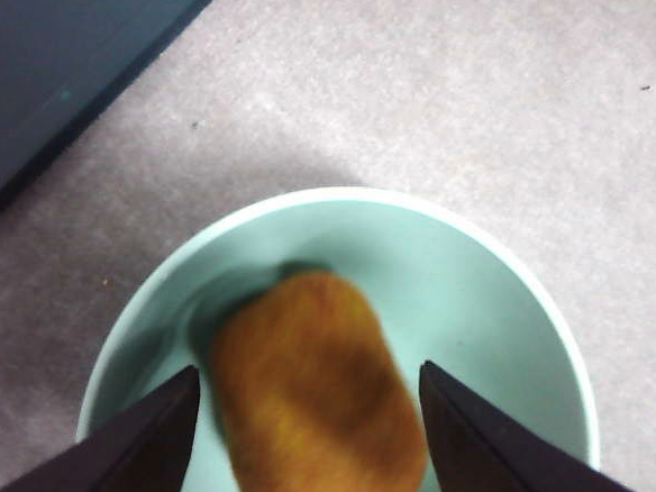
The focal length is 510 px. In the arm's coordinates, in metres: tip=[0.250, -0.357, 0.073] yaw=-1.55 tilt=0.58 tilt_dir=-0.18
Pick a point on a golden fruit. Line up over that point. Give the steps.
Golden fruit: pixel (315, 402)
Going straight down, the gripper lands at: (313, 377)
Offset right in the picture ≈ 0.000 m
Offset up in the picture ≈ -0.006 m
Picture right, in the arm's axes = (cos(yaw), sin(yaw)) = (cos(-1.55), sin(-1.55)) = (0.021, -1.000)
Picture up, in the arm's axes = (-sin(yaw), cos(yaw)) = (1.000, 0.021)
Move = offset right × picture right + offset up × picture up = 0.000 × (0.021, -1.000) + (-0.006) × (1.000, 0.021) = (-0.006, 0.000) m
New position = tip + move = (0.250, -0.357) + (-0.006, 0.000) = (0.244, -0.357) m
Distance to move = √((-0.006)² + 0.000²) = 0.006 m
Lined up to begin with (within 0.02 m)? 0.006 < 0.02, so yes
